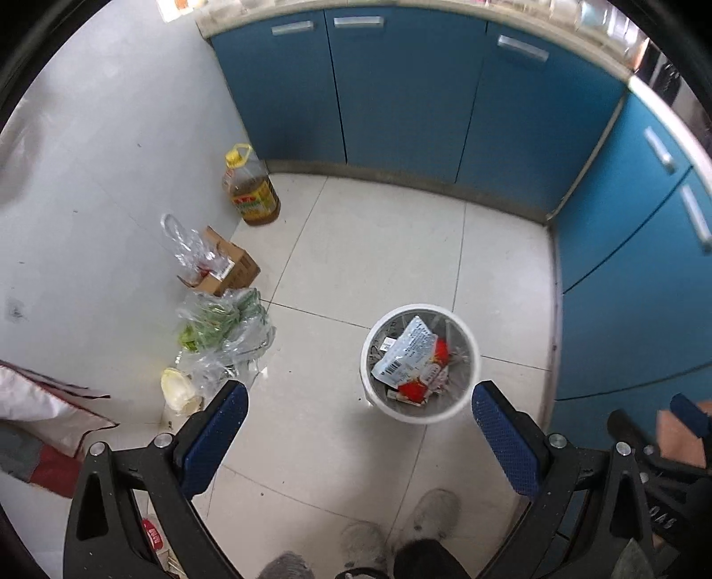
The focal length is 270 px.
Question: Need the closer of pixel (469,526) and pixel (478,179) to the camera. Format: JSON
Answer: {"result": "pixel (469,526)"}

Question: Need the closer of pixel (441,398) and pixel (449,304) to the camera. Format: JSON
Answer: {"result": "pixel (441,398)"}

Question: If I'm looking through this camera, how far away is pixel (503,485) (inches)? Format: JSON
Answer: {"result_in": 23.8}

Question: If you measured straight from pixel (496,141) to pixel (469,526) with a ruler, what would you get (inches)? Format: JSON
Answer: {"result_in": 46.2}

Question: Please tell me the depth of pixel (218,292) as seen from the camera. Answer in inches. Format: JSON
Answer: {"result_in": 30.6}

